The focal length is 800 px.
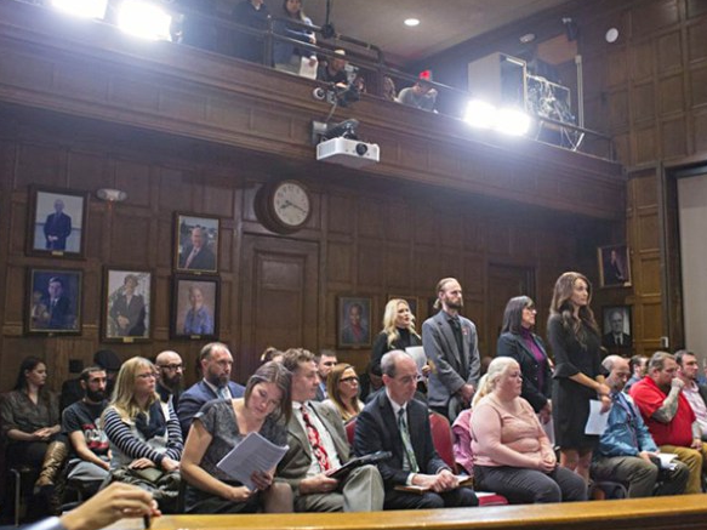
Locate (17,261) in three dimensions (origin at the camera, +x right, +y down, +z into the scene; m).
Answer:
(-2.82, -0.03, 6.76)

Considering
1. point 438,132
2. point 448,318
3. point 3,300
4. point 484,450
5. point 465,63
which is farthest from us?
point 465,63

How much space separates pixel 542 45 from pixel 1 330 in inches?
351

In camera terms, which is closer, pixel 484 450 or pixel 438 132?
pixel 484 450

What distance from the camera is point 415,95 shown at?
900 cm

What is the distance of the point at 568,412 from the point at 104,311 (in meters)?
4.26

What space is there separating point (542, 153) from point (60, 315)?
5.94 m

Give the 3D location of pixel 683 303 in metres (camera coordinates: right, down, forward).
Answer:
(4.36, 0.51, 10.44)

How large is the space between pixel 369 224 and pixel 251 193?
1604 mm

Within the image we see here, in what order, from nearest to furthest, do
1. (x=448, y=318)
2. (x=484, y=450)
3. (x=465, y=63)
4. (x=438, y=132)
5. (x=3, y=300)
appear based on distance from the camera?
(x=484, y=450) → (x=448, y=318) → (x=3, y=300) → (x=438, y=132) → (x=465, y=63)

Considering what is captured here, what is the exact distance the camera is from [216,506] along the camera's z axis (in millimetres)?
3569

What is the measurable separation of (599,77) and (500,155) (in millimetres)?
3118

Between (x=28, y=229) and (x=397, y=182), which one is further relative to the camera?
(x=397, y=182)

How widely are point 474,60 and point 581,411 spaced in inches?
362

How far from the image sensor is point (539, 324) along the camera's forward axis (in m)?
11.0

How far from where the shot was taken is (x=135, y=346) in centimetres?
731

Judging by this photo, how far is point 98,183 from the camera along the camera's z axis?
728cm

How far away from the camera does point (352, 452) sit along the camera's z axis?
4222 mm

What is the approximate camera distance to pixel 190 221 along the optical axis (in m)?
7.80

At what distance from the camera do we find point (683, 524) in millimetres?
1827

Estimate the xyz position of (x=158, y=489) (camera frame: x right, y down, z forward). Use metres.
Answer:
(-1.09, 1.25, 4.47)

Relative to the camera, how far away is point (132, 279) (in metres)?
7.37
